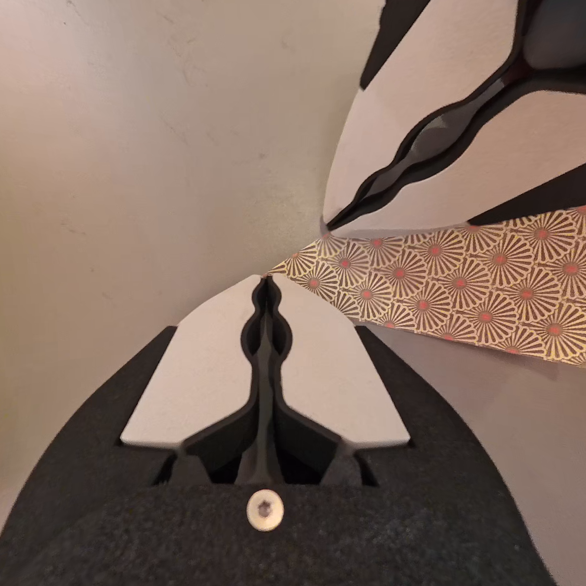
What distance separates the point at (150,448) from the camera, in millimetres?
59 mm

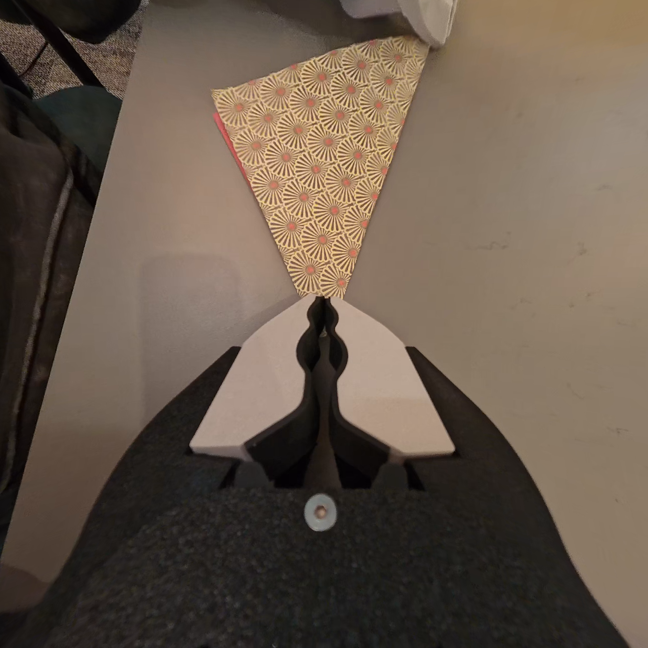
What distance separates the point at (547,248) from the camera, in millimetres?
158 mm

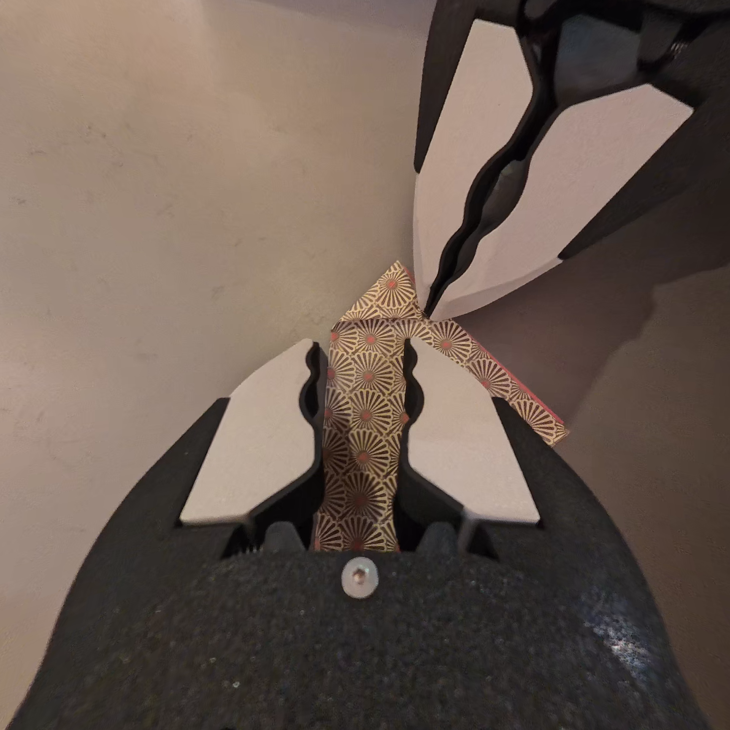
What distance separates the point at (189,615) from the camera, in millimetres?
45 mm

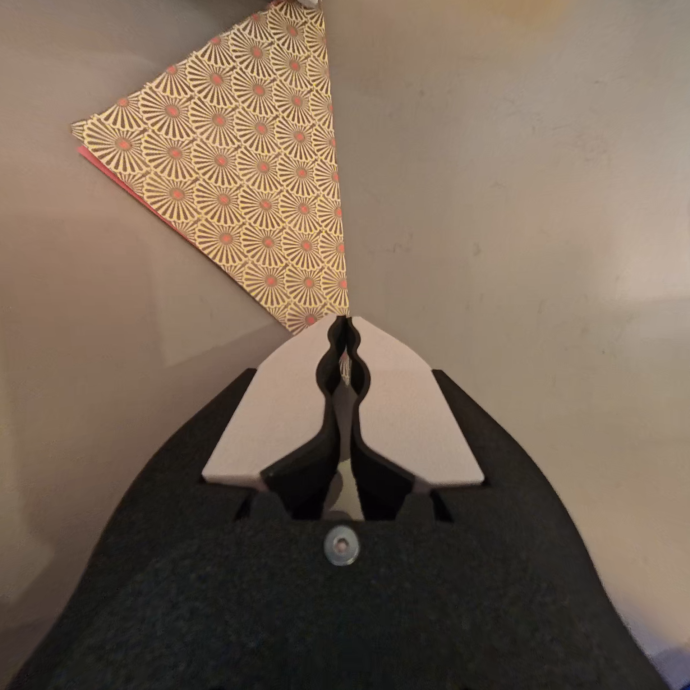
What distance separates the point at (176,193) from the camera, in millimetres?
125 mm

